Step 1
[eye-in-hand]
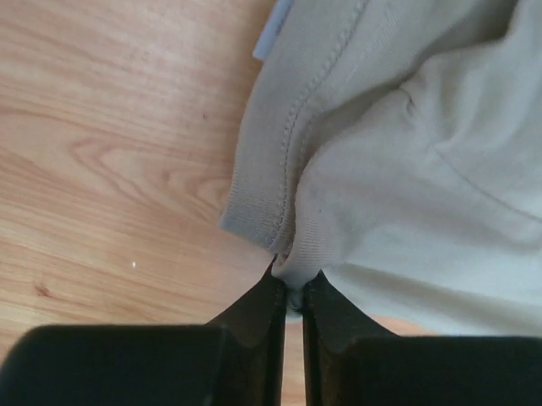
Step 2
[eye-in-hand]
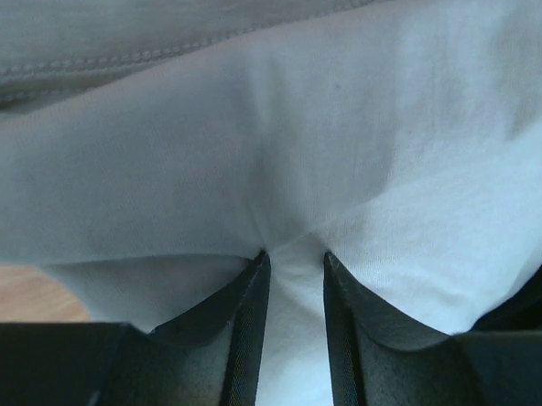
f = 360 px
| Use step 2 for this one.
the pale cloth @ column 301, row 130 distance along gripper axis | 0.6 in |
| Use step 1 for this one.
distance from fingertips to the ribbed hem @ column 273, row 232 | 0.8 in |
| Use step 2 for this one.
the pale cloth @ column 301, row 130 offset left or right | right: 0.1 in |
